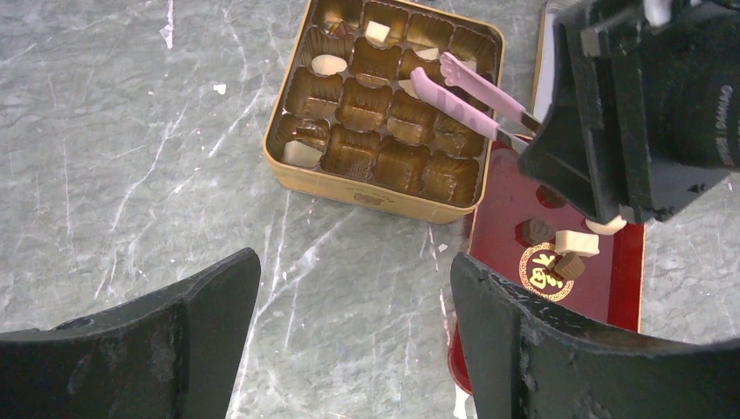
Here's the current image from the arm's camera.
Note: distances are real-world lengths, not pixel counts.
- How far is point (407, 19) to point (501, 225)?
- About 21.1 centimetres
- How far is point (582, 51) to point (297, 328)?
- About 27.8 centimetres
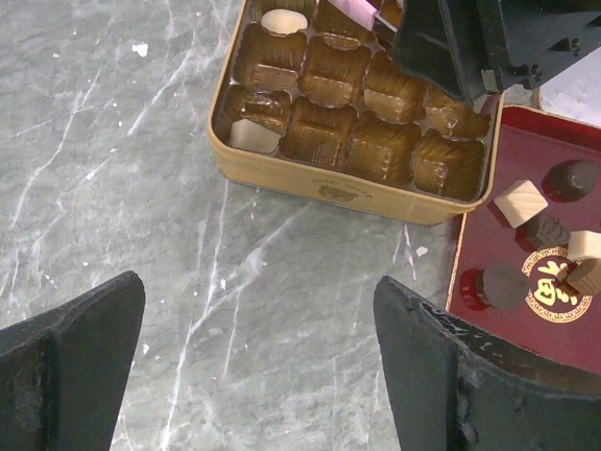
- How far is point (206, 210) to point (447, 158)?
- About 17.5 centimetres
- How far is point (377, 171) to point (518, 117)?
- About 12.0 centimetres
